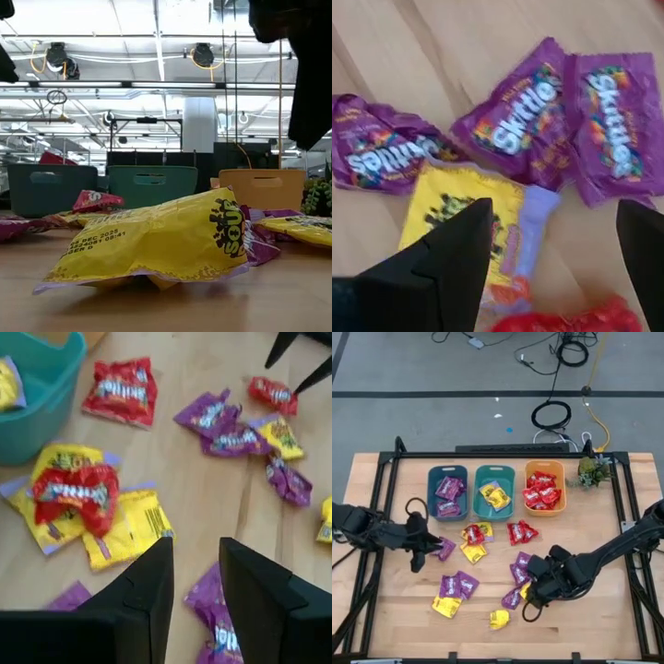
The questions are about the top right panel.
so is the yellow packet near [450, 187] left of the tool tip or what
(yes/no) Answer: yes
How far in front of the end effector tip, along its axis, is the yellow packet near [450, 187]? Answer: The yellow packet near [450, 187] is 5.4 centimeters ahead.
